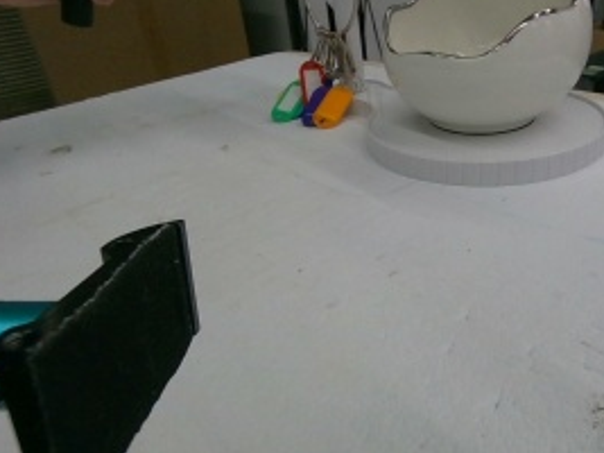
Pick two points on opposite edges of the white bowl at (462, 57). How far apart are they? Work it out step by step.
Actual size: about 12.0 cm
Opposite edges: (395, 85), (588, 8)
Apparent size = sqrt((588 - 395)^2 + (85 - 8)^2) = 208 px
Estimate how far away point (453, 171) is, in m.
0.290
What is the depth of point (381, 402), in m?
0.161
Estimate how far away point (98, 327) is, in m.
0.065
